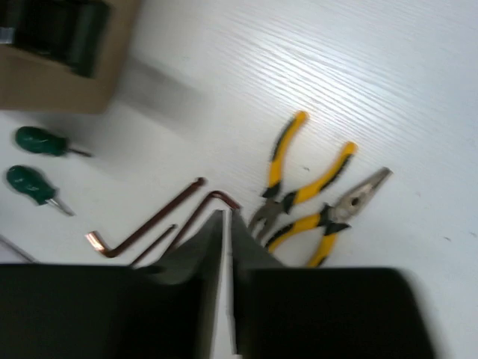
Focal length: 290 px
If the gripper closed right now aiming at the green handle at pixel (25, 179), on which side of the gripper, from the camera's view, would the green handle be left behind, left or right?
left

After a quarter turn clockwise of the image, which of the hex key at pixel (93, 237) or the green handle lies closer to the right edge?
the green handle

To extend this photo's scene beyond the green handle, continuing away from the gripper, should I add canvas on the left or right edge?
left

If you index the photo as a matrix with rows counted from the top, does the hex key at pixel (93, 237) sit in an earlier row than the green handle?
no

